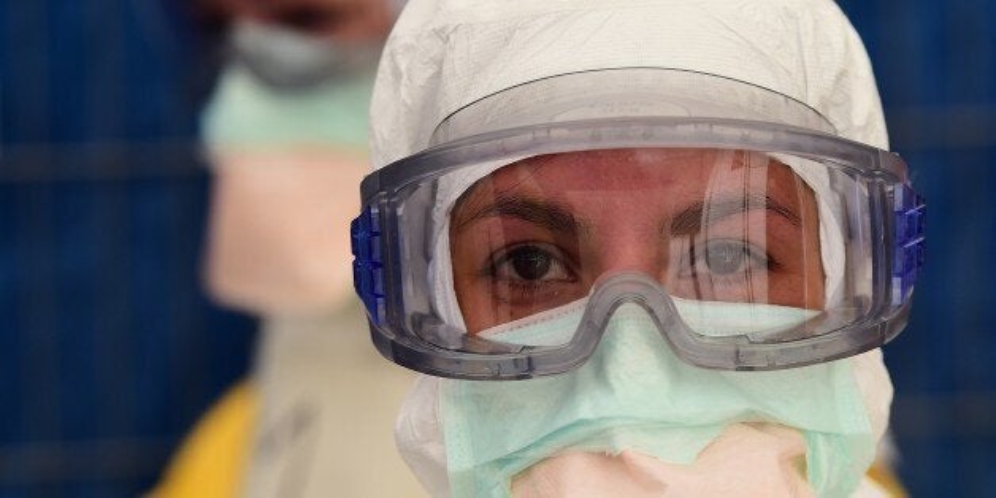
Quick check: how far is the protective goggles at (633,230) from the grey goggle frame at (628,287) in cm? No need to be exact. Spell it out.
Two centimetres
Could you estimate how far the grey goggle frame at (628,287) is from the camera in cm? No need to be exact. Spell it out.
Sixty-nine centimetres
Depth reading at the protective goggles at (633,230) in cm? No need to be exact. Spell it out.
Seventy centimetres
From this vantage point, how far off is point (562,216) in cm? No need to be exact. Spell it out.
Seventy centimetres
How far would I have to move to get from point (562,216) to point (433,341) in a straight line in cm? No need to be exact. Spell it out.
Six centimetres
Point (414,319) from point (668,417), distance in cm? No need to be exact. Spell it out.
Nine centimetres
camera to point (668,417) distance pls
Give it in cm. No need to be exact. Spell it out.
Sixty-nine centimetres
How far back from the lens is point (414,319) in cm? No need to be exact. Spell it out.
Seventy-two centimetres
